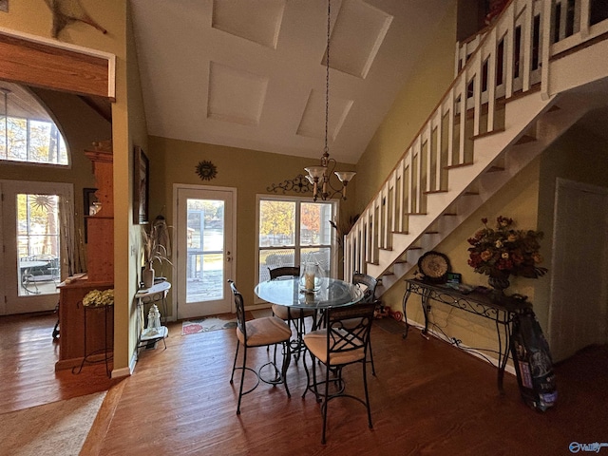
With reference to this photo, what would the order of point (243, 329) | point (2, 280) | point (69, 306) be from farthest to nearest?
point (2, 280) > point (69, 306) > point (243, 329)

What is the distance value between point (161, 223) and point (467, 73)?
3.95 m

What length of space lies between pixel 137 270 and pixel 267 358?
1718 mm

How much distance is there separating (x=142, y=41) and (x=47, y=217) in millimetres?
3068

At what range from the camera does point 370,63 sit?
11.9 ft

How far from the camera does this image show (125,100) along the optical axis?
239 centimetres

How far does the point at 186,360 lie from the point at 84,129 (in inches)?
154

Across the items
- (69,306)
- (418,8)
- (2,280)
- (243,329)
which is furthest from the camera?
(2,280)

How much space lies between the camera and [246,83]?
3549mm

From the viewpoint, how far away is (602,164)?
3.07m

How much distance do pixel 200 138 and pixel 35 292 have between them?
11.3 feet

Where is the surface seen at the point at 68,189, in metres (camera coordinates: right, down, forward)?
(-3.62, -0.59, 4.05)

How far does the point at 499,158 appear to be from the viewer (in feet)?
7.00

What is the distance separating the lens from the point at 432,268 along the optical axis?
11.0 feet

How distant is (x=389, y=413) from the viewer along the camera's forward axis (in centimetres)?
208

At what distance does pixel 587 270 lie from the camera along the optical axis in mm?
3021

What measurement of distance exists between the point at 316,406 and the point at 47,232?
4.63 metres

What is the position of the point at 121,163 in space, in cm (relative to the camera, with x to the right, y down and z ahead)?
(-166, -58, 239)

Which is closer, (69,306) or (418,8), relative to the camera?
(69,306)

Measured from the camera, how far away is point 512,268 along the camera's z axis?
236cm

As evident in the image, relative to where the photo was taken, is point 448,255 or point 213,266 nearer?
point 448,255

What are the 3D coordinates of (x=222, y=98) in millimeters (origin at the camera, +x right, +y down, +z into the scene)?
(-1128, -1800, 3652)

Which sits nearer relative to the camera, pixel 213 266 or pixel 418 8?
pixel 418 8
